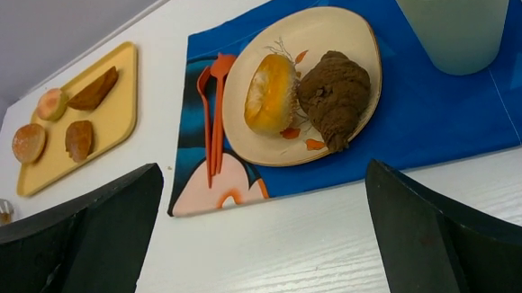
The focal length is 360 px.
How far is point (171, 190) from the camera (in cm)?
45.9
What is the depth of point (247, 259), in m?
0.36
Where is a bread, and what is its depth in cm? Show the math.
Position in the image: (28, 143)
Endpoints: (28, 124), (28, 163)
Size in pixels = 163 - 124 = 39 px
True size ≈ 7.5 cm
Distance from the camera = focal length * true size / size in pixels = 360 * 7.5 / 39 = 69.2 cm
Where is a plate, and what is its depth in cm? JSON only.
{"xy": [314, 31], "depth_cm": 42.3}
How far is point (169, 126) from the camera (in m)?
0.52
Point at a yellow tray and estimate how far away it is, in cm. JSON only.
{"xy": [112, 119], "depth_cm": 59.7}
